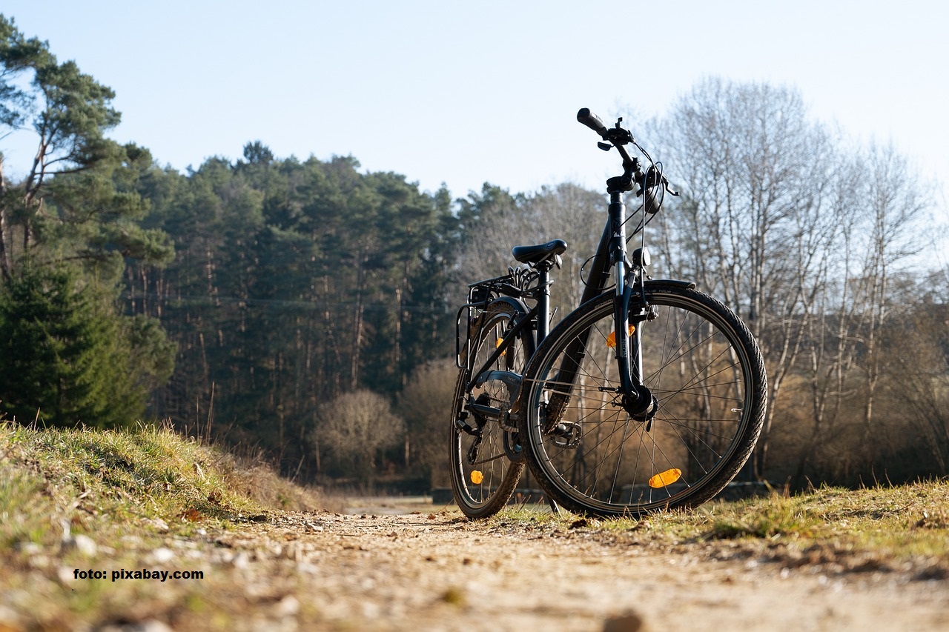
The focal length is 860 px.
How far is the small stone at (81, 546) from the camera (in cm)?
250.4
